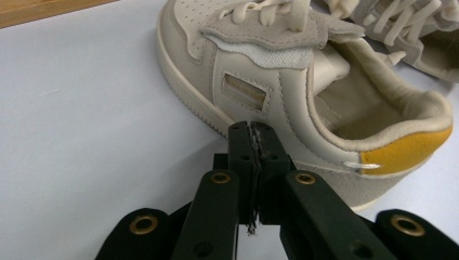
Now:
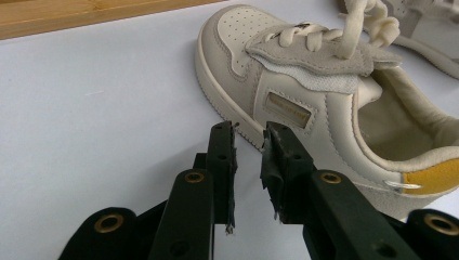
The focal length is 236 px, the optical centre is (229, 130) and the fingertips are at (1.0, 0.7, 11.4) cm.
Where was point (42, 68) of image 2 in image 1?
out of view
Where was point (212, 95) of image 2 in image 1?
[174, 83]
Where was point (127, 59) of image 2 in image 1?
[84, 52]
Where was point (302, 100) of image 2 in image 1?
[256, 80]
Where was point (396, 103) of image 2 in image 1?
[365, 79]
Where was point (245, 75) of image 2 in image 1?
[201, 57]
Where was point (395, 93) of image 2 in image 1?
[362, 69]
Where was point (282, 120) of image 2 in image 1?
[240, 104]
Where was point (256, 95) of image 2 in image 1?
[213, 79]
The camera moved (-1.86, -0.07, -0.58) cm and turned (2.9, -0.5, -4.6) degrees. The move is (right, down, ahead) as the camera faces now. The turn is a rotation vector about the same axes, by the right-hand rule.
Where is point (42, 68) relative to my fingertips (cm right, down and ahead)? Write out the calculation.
In image 1: out of view, so can't triangulate
Depth ≈ 14.3 cm
Right of the camera ≈ -11.5 cm
Down from the camera ≈ -3.8 cm
From the fingertips = (right, down, depth) - fingertips = (-11.5, -3.8, 14.3) - (1.0, 0.7, 11.4) = (-12.5, -4.5, 2.9) cm
Between the fingers? no
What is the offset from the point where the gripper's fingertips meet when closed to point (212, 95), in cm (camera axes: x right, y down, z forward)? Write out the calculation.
In image 1: (174, 83)
Lens distortion: small
Without the rotation = (174, 83) rotated by (-2.9, 0.5, 4.6) degrees = (180, 91)
Disparity in x = 180 - 212 = -32 px
Pixels from centre = 180 - 229 = -49 px
Depth = (focal length * move right - pixels from centre * move ahead) / disparity = (236 * (-1.86) - (-49) * (-0.58)) / (-32) = (-438.96 - 28.42) / (-32) = -467.38 / (-32) = 14.6 cm
Right of the camera = (x - centre x) * depth / focal length = (212 - 229) * 14.6 / 236 = -1.1 cm
Down from the camera = (y - centre y) * depth / focal length = (95 - 130) * 14.6 / 236 = -2.2 cm
From the fingertips = (right, down, depth) - fingertips = (-1.1, -2.2, 14.6) - (1.0, 0.7, 11.4) = (-2.1, -2.9, 3.2) cm
Between the fingers? no
